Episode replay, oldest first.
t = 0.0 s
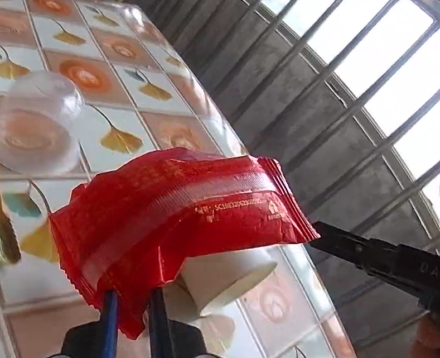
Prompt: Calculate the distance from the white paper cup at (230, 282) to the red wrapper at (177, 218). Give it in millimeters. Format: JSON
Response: {"result_mm": 127}

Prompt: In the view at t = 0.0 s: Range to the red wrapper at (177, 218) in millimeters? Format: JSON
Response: {"result_mm": 115}

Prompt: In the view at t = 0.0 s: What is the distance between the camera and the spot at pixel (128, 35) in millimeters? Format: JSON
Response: {"result_mm": 526}

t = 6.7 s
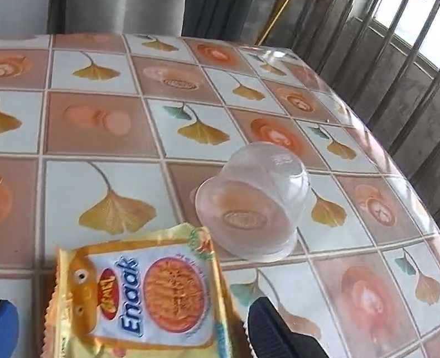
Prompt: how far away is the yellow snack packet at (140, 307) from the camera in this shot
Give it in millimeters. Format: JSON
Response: {"result_mm": 166}

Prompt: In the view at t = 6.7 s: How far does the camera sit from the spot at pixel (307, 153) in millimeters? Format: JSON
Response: {"result_mm": 378}

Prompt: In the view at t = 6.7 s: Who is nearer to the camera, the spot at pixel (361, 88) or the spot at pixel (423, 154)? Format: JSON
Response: {"result": "spot at pixel (423, 154)"}

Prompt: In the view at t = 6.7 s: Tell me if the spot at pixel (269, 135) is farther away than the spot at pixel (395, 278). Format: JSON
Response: {"result": true}

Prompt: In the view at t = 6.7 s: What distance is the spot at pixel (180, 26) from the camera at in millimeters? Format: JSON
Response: {"result_mm": 817}

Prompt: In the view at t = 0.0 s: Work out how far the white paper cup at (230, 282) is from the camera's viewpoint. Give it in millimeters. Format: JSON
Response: {"result_mm": 227}

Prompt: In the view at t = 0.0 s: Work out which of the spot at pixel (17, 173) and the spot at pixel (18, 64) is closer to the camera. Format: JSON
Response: {"result": "spot at pixel (17, 173)"}

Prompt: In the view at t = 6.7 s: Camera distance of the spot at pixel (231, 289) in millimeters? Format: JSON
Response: {"result_mm": 209}

